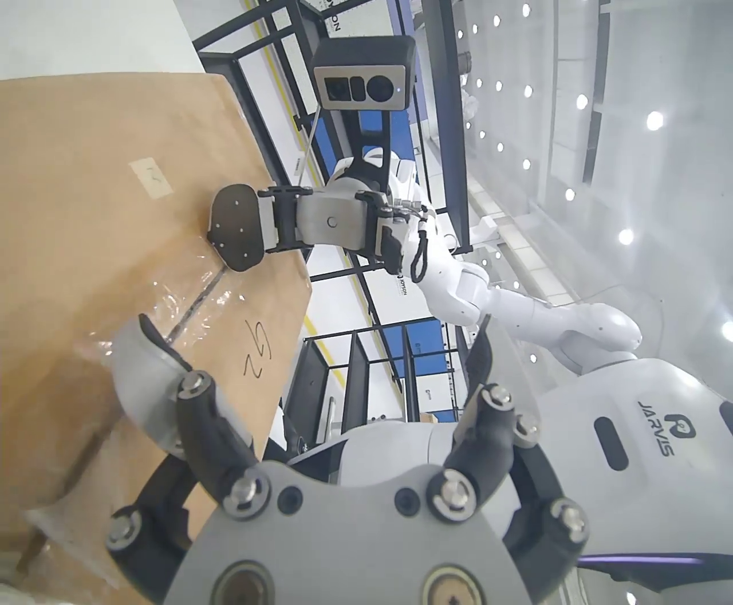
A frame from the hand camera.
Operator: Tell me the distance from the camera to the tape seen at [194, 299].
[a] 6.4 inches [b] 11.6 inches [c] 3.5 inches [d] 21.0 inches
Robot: [a] 6.4 inches
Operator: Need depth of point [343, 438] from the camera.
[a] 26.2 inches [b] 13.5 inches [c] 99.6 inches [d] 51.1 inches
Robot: [a] 26.2 inches
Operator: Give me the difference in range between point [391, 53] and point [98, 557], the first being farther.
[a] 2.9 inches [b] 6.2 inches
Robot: [a] 2.9 inches
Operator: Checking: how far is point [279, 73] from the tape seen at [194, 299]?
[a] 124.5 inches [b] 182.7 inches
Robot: [a] 124.5 inches
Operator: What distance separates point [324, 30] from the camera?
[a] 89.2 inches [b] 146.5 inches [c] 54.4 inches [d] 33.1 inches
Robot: [d] 33.1 inches
